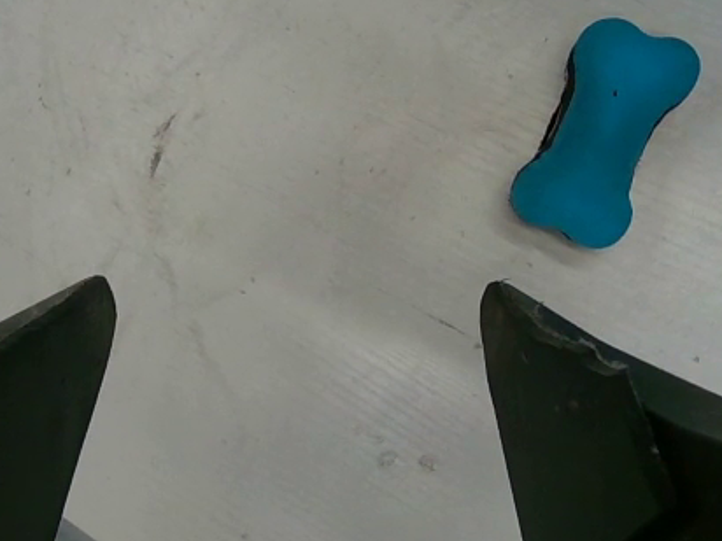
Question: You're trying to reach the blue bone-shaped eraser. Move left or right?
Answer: right

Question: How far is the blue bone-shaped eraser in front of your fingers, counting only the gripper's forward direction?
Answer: 8 cm

